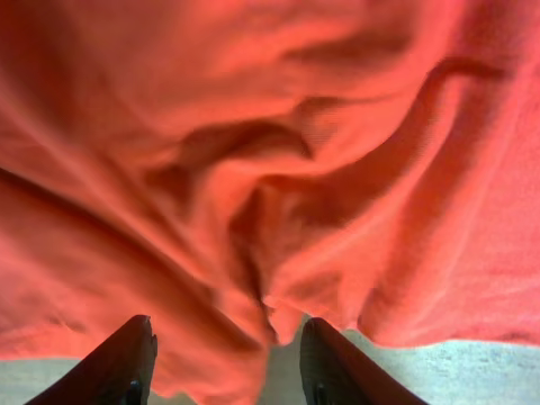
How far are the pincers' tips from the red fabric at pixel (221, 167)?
approx. 3 in
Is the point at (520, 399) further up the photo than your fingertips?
no
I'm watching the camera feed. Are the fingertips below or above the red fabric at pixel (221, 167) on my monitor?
below
